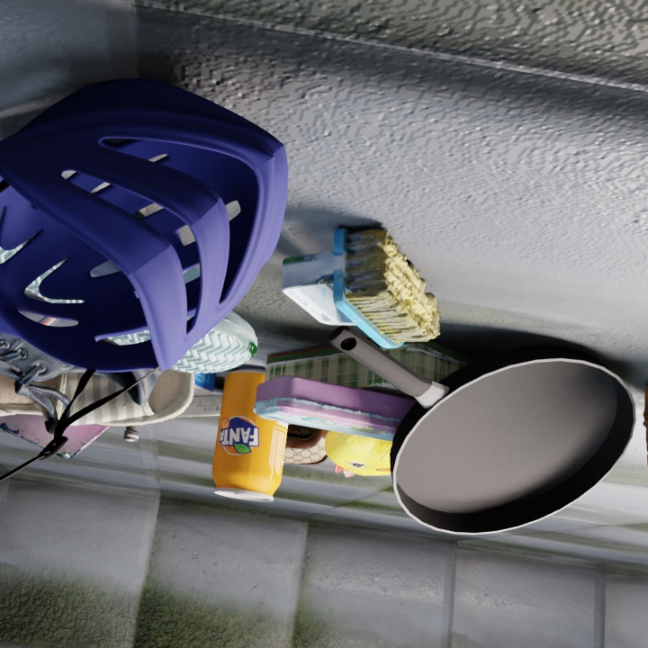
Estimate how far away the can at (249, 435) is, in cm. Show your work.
Endpoints: (261, 370), (241, 500)
True size ≈ 15.1 cm
Apparent size = sqrt((261 - 241)^2 + (500 - 370)^2) = 132 px
Focal length ≈ 830 px
Depth = focal length * true size / apparent size = 830 * 15.1 / 132 = 94.9 cm
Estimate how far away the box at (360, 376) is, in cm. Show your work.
Endpoints: (266, 369), (464, 364)
True size ≈ 20.0 cm
Apparent size = sqrt((464 - 266)^2 + (369 - 364)^2) = 198 px
Depth = focal length * true size / apparent size = 830 * 20.0 / 198 = 83.8 cm
